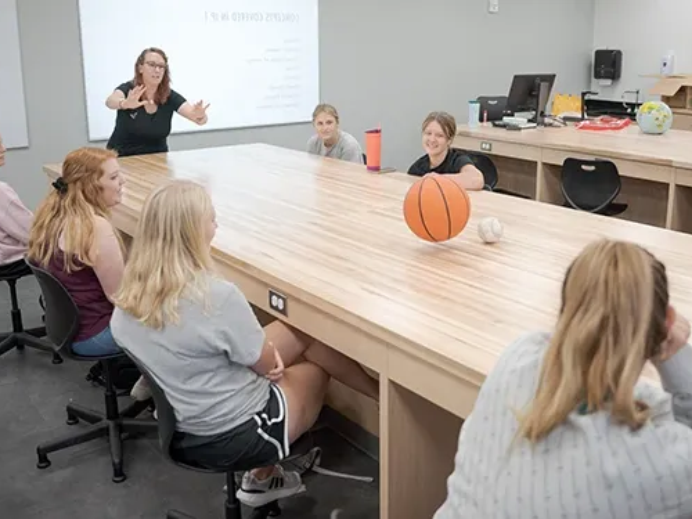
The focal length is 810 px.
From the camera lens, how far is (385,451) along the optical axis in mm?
2044

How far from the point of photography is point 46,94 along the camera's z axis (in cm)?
562

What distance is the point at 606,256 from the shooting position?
1194 millimetres

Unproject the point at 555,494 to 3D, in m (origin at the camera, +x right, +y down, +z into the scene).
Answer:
(0.31, 0.34, 1.17)

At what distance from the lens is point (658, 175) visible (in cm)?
464

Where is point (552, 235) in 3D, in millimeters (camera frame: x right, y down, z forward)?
(713, -81, 2762)

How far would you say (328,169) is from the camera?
4.22 meters

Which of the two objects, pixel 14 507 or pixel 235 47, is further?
pixel 235 47

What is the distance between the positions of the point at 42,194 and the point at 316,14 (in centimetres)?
261

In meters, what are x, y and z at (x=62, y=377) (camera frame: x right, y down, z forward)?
(-1.25, 0.52, 3.67)

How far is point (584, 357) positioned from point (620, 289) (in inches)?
4.4

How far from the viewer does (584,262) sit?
1214 mm

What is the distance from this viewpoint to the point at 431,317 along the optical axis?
6.48ft

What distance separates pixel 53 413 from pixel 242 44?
384 cm

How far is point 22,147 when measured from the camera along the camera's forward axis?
220 inches

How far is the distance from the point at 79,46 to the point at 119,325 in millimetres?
4213

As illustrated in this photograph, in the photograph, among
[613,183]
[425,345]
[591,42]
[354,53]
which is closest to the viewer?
[425,345]

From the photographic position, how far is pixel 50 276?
2654mm

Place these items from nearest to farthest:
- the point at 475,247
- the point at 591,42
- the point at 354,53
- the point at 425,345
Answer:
the point at 425,345 → the point at 475,247 → the point at 354,53 → the point at 591,42

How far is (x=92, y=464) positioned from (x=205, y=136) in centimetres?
382

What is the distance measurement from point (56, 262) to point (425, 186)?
4.07 feet

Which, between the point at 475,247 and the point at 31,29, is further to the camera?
the point at 31,29

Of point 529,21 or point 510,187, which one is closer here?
point 510,187
